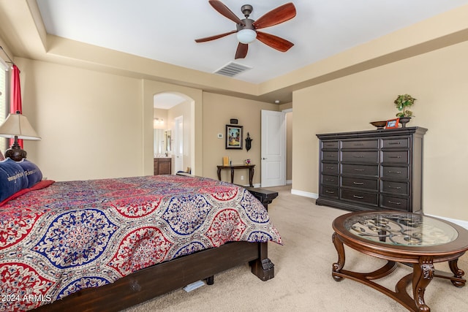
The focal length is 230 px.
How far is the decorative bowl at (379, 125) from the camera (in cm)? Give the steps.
Endpoints: (369, 123), (386, 122)
Actual size ~ 27.4 cm
Size in pixels = sqrt((386 - 369)**2 + (123 - 122)**2) = 17 px
Depth = focal length * actual size / size in pixels = 230 * 27.4 / 17 = 370.7 cm
